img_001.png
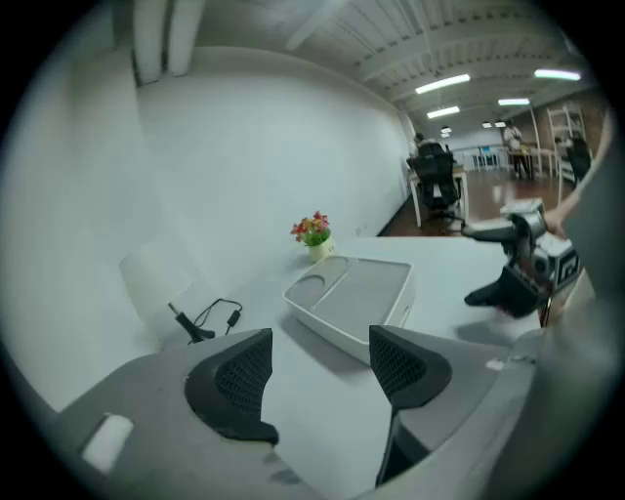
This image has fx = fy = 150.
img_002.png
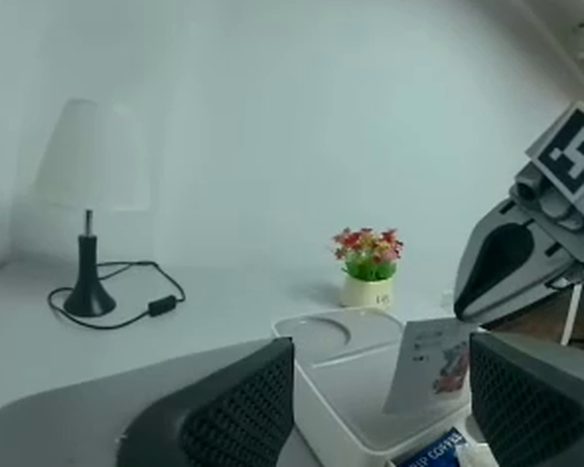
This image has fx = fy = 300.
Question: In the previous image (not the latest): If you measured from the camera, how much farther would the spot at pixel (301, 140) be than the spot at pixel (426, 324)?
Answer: 34.7 in.

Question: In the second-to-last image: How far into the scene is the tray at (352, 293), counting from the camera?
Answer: 11.0 in.

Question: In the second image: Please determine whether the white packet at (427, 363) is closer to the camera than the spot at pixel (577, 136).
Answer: No.

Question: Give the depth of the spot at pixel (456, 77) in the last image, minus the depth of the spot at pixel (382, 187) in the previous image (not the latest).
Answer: -32.7 in.

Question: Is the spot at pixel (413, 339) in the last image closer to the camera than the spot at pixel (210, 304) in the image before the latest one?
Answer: Yes.

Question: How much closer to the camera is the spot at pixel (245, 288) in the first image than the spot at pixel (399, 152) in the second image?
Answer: 22.7 in.

